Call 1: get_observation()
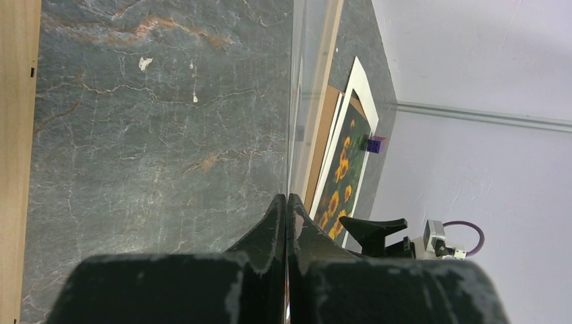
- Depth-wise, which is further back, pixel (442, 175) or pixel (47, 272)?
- pixel (442, 175)
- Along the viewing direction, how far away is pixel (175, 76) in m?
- approximately 0.21 meters
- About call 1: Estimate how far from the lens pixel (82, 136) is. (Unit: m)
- approximately 0.16 meters
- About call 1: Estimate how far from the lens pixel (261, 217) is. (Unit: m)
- approximately 0.35 meters
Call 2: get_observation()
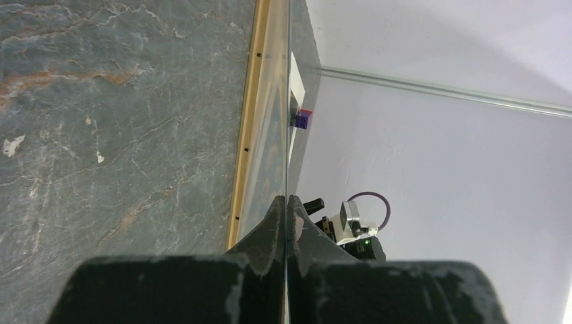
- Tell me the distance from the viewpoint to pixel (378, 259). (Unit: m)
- approximately 0.56 meters
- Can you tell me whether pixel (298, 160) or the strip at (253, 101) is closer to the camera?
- the strip at (253, 101)
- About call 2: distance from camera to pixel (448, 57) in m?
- approximately 0.76 meters
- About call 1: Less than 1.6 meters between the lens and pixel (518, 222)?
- yes
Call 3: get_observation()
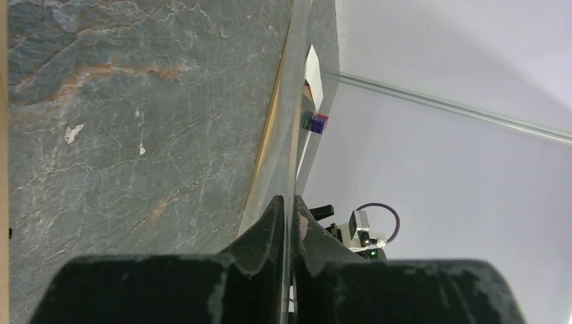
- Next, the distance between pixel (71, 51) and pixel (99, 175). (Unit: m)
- approximately 0.06 meters
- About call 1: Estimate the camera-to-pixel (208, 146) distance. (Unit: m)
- approximately 0.25 meters
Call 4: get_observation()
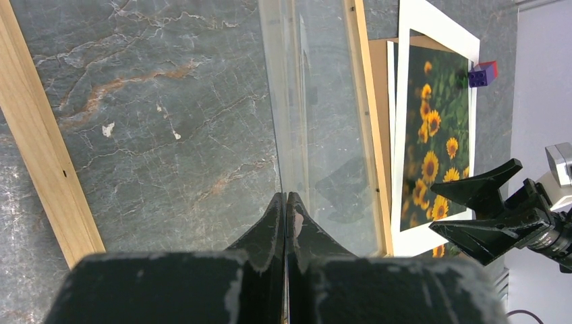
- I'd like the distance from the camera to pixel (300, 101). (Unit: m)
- approximately 0.30 meters
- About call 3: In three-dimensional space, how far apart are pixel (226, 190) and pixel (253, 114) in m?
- approximately 0.09 meters
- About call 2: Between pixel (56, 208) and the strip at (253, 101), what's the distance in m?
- approximately 0.27 meters
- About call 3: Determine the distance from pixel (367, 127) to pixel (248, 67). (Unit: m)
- approximately 0.82 meters
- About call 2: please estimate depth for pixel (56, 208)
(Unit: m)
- approximately 0.15 meters
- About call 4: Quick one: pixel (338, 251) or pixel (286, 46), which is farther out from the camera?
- pixel (286, 46)
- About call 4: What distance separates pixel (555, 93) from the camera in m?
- approximately 0.72 meters
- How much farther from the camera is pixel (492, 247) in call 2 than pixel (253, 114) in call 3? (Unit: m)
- 0.64 meters
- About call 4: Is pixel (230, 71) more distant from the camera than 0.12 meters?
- yes
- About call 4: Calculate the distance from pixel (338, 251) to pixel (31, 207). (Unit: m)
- approximately 0.20 meters
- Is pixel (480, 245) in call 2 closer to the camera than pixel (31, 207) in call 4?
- no
